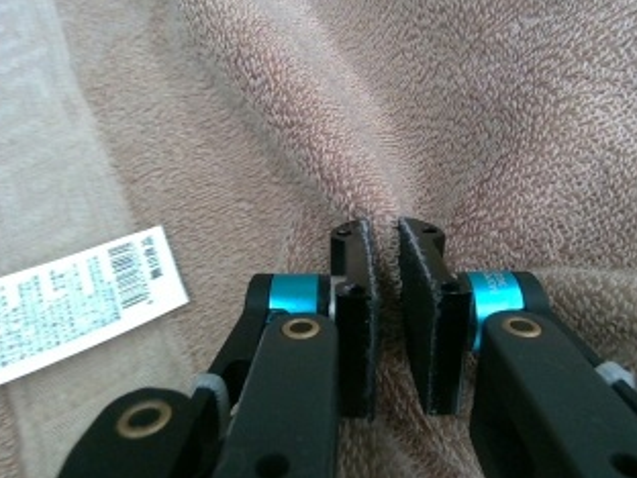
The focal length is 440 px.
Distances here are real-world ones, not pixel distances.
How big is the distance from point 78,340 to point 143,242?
0.03 m

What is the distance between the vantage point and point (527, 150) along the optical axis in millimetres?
139

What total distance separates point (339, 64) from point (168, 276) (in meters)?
0.10

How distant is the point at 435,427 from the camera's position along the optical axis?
9.5 centimetres

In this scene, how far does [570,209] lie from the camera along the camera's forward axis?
0.12 m

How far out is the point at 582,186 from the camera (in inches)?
4.99

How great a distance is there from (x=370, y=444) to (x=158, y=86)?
14.7 cm

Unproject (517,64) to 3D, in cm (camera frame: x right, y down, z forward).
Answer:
(7.3, -6.4, 15.8)

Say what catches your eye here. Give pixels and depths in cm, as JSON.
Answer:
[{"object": "white care label", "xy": [27, 307], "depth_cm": 13.6}]

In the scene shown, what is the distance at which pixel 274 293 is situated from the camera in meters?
0.09

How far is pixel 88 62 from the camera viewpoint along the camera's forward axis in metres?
0.18

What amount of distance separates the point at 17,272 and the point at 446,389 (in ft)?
0.43

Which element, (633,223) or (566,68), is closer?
(633,223)

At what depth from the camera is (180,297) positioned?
0.442 ft

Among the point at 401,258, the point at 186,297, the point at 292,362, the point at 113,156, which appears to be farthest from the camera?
the point at 113,156

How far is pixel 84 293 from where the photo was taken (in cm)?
13.8

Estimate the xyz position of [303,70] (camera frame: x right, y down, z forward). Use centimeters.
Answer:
(-0.5, -6.0, 15.9)

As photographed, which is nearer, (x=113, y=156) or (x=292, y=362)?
(x=292, y=362)
